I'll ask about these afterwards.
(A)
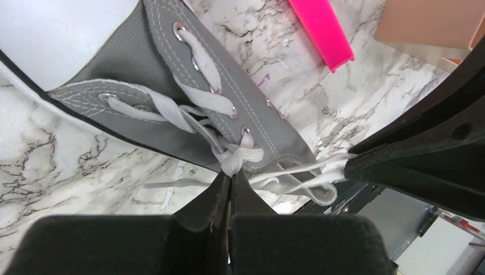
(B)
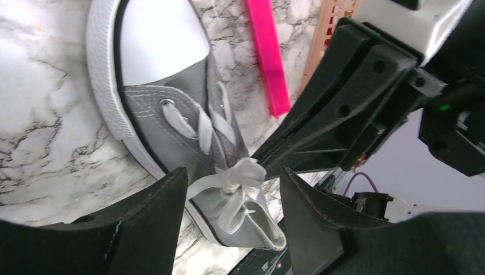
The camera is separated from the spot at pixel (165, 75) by six inches.
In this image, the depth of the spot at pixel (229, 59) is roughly ten inches.
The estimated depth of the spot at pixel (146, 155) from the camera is seven inches.
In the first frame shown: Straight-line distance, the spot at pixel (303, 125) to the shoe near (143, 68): seven inches.
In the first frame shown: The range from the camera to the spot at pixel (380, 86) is thirteen inches.
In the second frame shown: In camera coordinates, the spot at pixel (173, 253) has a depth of five inches.
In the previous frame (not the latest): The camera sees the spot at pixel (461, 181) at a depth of five inches.
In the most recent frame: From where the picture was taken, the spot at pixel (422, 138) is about nine inches away.
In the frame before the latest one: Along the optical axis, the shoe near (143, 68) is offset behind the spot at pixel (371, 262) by three inches.
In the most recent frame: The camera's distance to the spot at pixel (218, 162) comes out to seven inches.
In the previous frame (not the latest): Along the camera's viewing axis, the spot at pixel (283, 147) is seven inches out.
